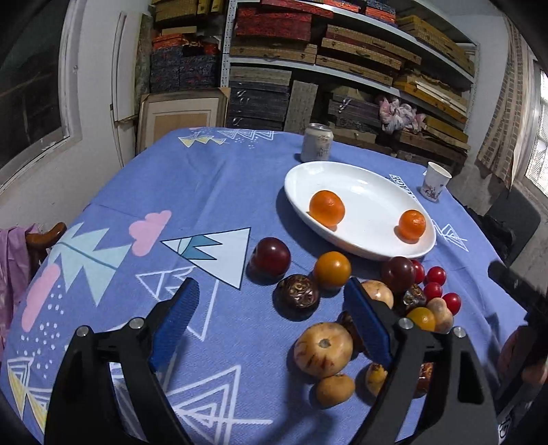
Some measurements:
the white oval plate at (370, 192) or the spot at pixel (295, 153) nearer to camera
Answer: white oval plate at (370, 192)
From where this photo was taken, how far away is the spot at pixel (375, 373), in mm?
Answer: 117
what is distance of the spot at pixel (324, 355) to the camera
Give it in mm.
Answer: 126
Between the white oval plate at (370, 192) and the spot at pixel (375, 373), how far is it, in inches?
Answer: 13.2
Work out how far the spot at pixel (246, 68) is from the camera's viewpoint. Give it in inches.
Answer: 42.2
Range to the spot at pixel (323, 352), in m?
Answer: 0.128
